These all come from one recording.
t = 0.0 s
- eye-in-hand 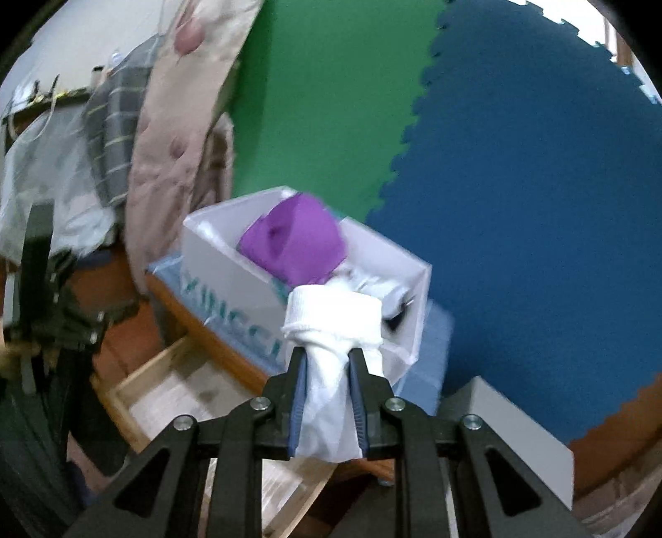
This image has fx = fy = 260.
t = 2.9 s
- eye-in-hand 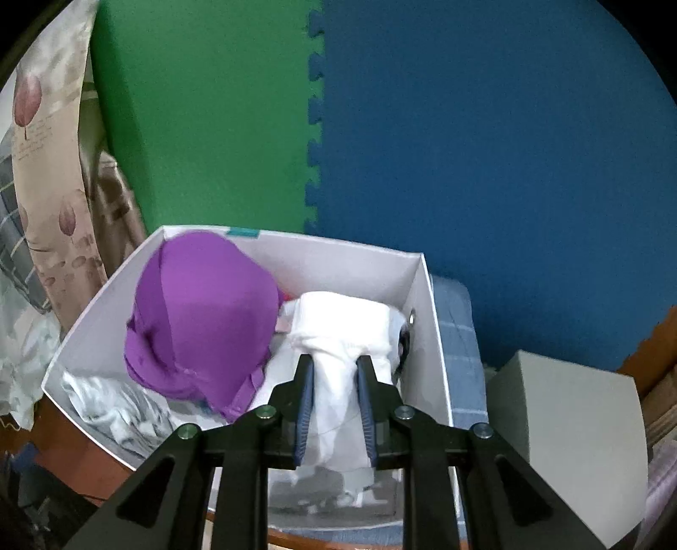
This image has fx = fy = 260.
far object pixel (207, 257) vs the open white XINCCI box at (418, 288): open white XINCCI box at (418, 288)
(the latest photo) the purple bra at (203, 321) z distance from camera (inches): 6
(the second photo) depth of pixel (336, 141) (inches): 12
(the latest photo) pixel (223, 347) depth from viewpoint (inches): 7
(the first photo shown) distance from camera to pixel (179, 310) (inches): 13
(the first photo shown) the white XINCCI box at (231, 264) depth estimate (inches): 11
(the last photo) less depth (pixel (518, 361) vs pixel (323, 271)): pixel (323, 271)
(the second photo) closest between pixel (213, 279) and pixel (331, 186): pixel (213, 279)
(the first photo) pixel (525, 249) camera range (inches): 16
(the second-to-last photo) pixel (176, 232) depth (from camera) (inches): 27
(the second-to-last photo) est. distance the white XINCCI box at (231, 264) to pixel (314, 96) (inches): 21
